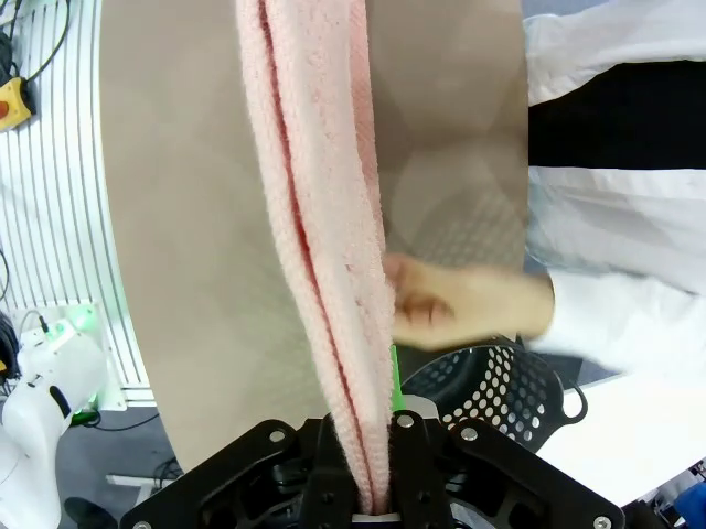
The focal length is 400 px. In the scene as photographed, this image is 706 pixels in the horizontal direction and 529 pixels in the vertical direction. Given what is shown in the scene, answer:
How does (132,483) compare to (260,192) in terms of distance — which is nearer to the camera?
(260,192)

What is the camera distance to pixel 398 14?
17.62 inches

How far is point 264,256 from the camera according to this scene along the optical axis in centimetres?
52.1

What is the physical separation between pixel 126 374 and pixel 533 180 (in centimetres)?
80.3

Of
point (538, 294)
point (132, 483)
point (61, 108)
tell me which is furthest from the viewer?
point (132, 483)

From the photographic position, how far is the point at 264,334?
555 mm

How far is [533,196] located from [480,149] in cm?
10.9

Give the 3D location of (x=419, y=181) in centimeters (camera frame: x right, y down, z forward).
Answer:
(8.6, -12.0, 52.0)

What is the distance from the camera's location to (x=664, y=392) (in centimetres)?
76.2

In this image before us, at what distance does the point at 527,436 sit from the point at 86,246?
30.50 inches

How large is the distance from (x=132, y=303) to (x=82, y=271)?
215mm

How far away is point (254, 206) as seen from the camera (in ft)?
1.640

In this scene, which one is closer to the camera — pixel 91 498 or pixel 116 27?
pixel 116 27

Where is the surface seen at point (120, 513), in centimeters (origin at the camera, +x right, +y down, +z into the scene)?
(-140.7, 145.1, 178.3)

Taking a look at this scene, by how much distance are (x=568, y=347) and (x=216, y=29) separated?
0.560 m

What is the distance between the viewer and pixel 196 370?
558mm

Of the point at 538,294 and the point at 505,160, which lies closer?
the point at 538,294

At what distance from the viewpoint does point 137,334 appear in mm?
528

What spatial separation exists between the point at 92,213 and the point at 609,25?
82.3 cm

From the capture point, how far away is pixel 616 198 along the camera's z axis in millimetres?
385

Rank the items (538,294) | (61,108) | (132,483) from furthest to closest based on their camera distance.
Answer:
(132,483)
(61,108)
(538,294)

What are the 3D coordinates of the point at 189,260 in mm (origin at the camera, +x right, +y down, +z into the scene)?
(-224, -15, 508)

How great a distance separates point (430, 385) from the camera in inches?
24.38
